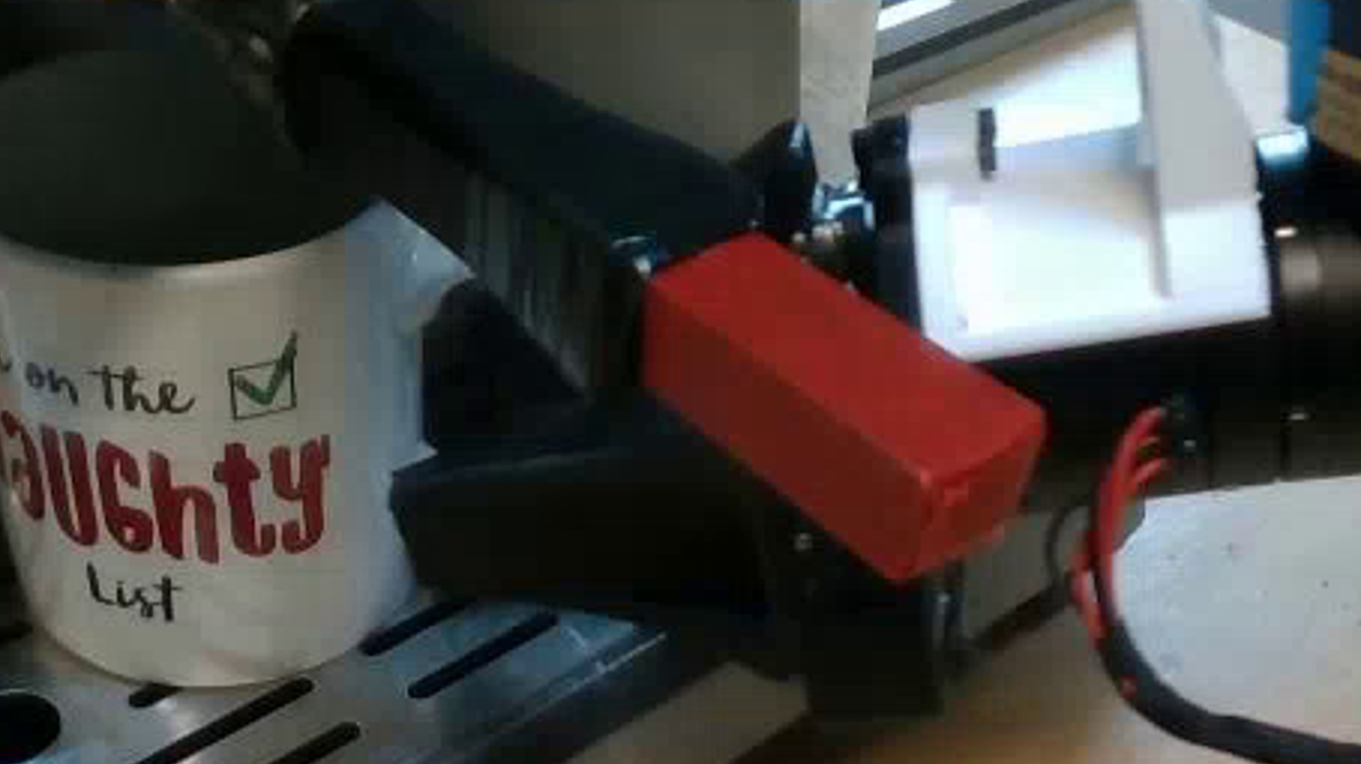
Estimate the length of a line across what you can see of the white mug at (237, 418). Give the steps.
True span ≈ 11.5 cm
Edge pixels: (155, 52), (293, 669)
Span in pixels = sqrt((293 - 155)^2 + (669 - 52)^2) = 632 px
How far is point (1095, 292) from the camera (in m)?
0.277
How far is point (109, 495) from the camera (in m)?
0.313
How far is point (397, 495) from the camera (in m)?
0.303
